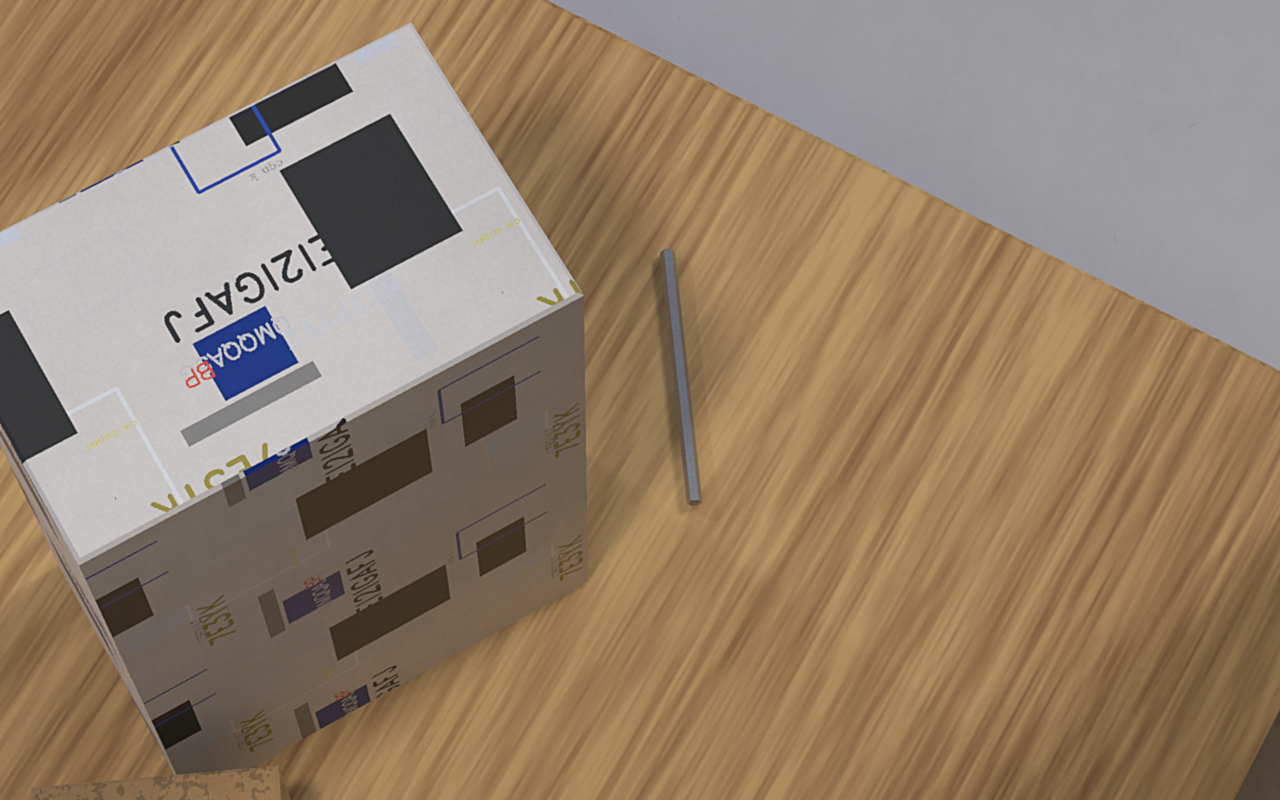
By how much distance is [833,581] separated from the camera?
74.9 cm

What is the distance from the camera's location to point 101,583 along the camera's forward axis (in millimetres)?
588

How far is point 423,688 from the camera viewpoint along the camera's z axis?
73.8 centimetres

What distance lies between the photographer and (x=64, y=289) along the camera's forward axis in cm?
59.3

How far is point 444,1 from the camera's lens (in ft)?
2.634

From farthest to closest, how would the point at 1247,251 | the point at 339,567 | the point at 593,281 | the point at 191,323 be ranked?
1. the point at 1247,251
2. the point at 593,281
3. the point at 339,567
4. the point at 191,323

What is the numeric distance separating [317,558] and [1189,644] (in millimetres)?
217

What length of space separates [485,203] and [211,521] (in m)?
0.077

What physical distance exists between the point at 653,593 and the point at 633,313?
70mm

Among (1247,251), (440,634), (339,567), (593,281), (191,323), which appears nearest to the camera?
(191,323)

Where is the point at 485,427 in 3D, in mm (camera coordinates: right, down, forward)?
(-30, 5, 626)

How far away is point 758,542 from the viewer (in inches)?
29.60

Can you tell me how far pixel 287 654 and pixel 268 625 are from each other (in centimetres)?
2.3

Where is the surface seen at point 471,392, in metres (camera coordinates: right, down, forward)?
(-0.031, -0.001, 0.606)

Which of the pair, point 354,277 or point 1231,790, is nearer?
point 354,277

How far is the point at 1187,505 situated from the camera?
2.481 ft

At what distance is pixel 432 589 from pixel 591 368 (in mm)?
95

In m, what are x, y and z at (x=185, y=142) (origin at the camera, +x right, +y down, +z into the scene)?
(-0.084, -0.048, 0.604)

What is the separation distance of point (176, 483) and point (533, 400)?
0.079m

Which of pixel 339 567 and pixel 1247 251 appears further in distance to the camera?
pixel 1247 251

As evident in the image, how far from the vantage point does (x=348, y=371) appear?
1.928 ft

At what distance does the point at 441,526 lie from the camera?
66.1cm
